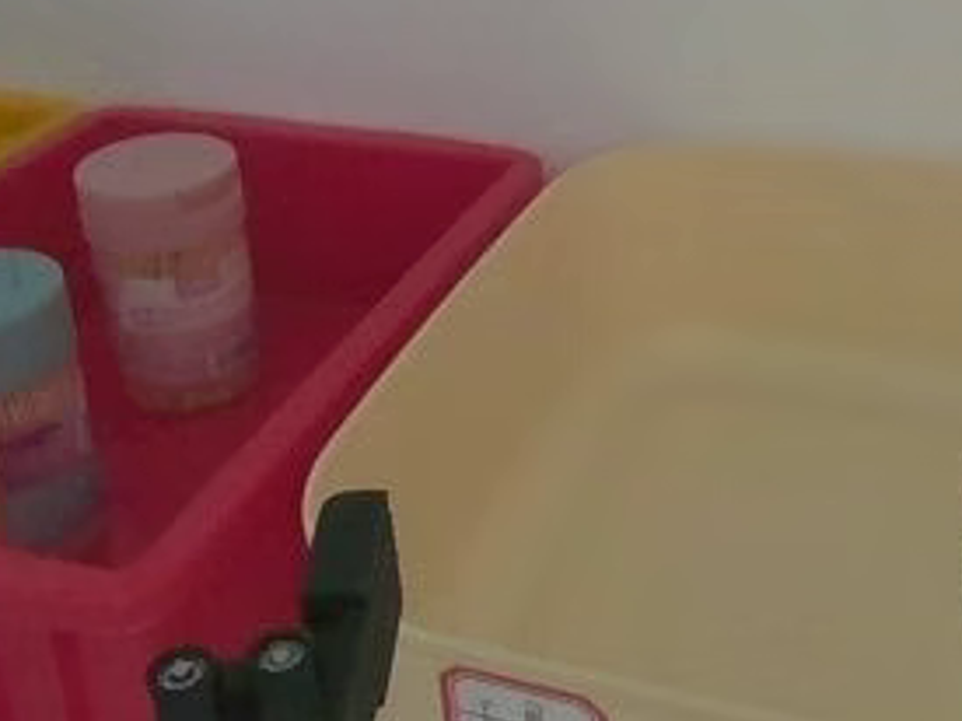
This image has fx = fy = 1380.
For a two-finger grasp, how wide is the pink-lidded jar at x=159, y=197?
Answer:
4.3 cm
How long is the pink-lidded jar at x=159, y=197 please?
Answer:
8.9 cm
